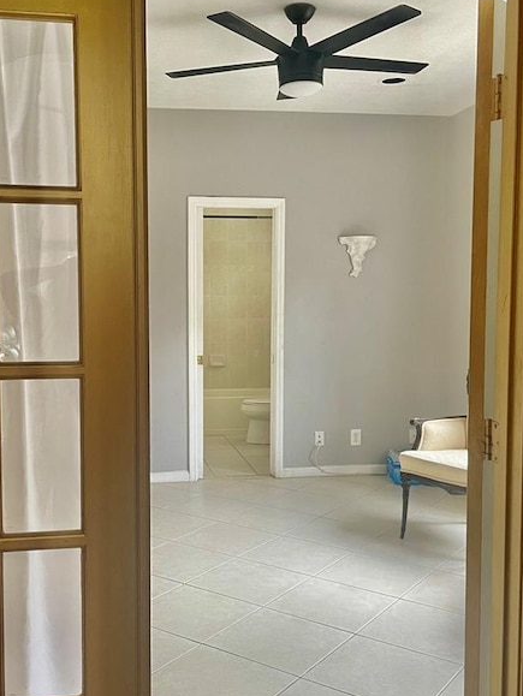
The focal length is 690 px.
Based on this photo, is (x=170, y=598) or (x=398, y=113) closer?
(x=170, y=598)

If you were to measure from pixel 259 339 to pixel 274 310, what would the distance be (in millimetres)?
2263

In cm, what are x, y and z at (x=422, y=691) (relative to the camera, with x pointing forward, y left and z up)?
(257, -59, -126)

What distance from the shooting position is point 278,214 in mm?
5282

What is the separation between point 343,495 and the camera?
16.3 feet

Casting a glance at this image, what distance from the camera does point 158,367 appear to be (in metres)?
5.21

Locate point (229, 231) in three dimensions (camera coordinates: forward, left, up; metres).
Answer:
(7.42, 0.35, 1.25)

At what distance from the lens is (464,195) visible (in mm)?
5458

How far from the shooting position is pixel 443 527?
439cm

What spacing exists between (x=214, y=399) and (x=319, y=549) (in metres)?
3.65

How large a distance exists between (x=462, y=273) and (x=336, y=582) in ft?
9.67

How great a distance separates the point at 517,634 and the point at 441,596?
1.88 meters

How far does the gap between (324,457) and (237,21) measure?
3.48 metres

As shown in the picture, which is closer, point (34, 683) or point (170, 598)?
point (34, 683)

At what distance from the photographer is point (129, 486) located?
148 centimetres

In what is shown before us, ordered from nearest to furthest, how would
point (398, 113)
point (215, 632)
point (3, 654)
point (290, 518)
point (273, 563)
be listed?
point (3, 654) < point (215, 632) < point (273, 563) < point (290, 518) < point (398, 113)

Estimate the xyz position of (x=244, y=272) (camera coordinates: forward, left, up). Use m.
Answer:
(7.49, 0.19, 0.82)

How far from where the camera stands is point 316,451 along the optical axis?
550 cm

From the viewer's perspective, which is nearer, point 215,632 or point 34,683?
point 34,683

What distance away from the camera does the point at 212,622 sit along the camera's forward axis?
3.06 m

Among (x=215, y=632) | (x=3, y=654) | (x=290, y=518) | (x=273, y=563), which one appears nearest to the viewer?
(x=3, y=654)

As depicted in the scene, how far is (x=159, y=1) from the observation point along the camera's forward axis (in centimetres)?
311

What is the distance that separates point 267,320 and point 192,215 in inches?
103
